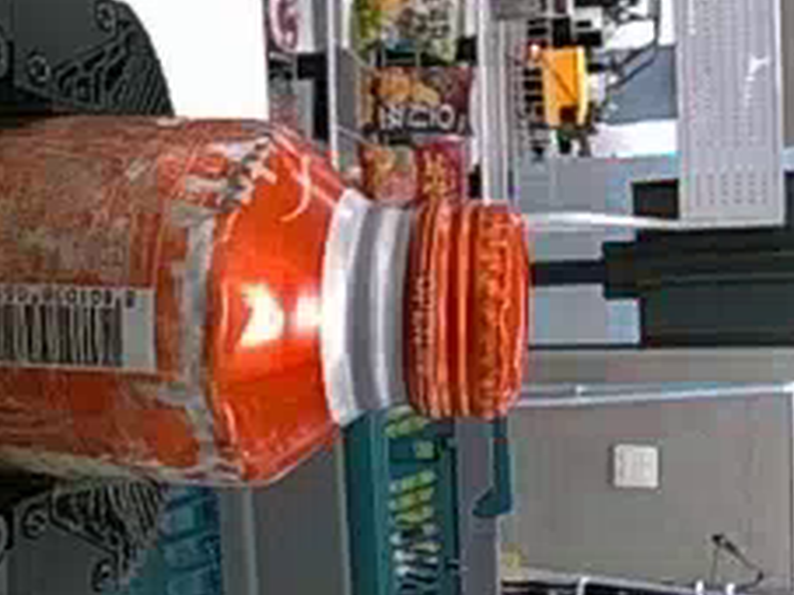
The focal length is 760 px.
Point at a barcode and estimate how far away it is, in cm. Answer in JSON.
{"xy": [5, 323], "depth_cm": 11.8}
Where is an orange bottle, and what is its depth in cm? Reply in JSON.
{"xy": [124, 295], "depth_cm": 11.4}
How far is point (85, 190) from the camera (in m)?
0.121
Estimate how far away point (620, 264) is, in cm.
147.1
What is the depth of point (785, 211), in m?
1.477
